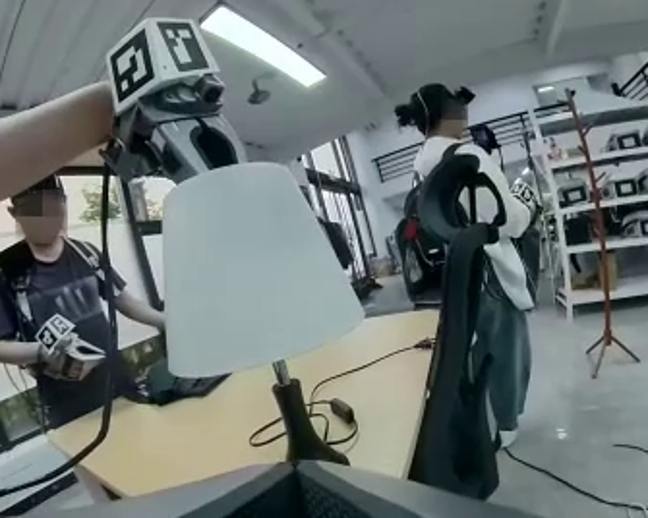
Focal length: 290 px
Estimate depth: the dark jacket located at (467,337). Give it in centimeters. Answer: Approximately 46.5 centimetres.
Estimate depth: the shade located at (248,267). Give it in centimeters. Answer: Approximately 22.2 centimetres.
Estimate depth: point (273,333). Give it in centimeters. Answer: Approximately 20.6 centimetres.
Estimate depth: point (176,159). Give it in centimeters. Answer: Approximately 24.7 centimetres.
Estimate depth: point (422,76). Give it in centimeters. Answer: Approximately 329.2 centimetres.
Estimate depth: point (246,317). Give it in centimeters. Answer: Approximately 20.9 centimetres.
